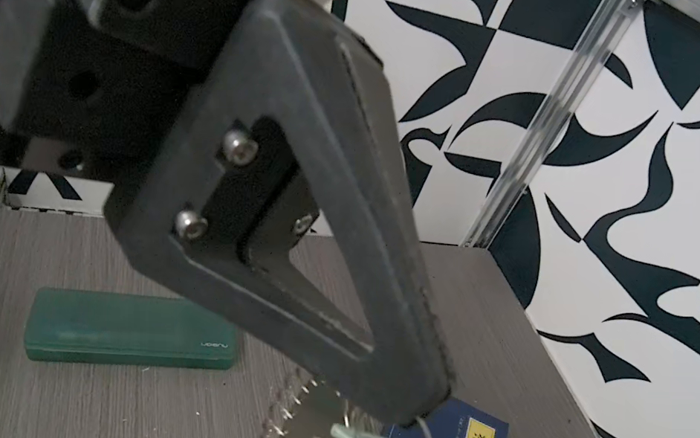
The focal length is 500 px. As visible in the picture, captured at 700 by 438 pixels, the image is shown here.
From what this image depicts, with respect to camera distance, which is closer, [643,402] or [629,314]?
[643,402]

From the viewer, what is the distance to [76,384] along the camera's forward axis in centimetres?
44.5

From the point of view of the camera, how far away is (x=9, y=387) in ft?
1.389

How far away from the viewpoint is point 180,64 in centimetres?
10.2

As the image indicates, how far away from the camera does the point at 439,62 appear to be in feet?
2.330

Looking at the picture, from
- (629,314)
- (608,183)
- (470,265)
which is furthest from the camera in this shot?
(470,265)

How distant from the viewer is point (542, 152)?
0.812 m

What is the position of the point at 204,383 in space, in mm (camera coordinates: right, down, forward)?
(-150, 159, 488)

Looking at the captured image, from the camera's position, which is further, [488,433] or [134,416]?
[488,433]

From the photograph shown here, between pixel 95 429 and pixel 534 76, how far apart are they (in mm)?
697

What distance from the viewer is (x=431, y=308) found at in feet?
0.332

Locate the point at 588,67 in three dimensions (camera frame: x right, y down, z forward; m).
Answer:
(0.327, -0.188, 0.742)

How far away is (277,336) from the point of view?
10.8 centimetres

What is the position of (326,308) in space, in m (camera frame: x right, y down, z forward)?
(-0.006, 0.021, 0.119)

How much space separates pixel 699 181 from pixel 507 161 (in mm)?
288

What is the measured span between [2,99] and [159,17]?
0.113 feet

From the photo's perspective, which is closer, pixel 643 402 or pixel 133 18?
pixel 133 18

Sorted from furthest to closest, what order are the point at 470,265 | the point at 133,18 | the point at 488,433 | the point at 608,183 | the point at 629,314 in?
the point at 470,265
the point at 608,183
the point at 629,314
the point at 488,433
the point at 133,18

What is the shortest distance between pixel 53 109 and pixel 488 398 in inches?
23.54

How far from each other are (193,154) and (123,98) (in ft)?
0.056

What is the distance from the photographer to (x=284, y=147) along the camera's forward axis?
11.3 cm

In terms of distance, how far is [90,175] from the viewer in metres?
0.123

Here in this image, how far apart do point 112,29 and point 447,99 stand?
2.263ft
